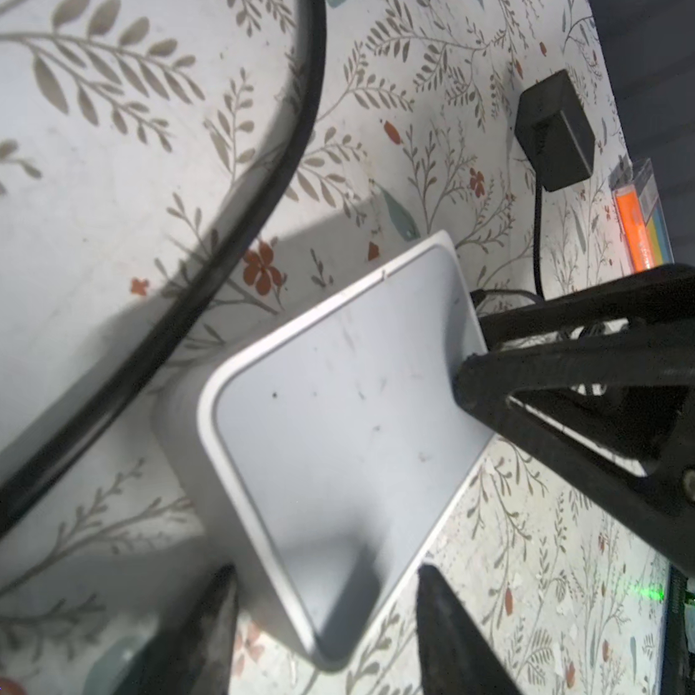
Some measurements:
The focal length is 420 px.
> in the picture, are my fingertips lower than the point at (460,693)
No.
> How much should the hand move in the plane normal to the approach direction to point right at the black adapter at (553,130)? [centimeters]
Go 12.8 centimeters to the right and 8.5 centimeters up.
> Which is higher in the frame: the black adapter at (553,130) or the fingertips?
In the frame, the black adapter at (553,130) appears higher than the fingertips.
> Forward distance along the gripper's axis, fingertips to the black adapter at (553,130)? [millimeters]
Approximately 195 millimeters.
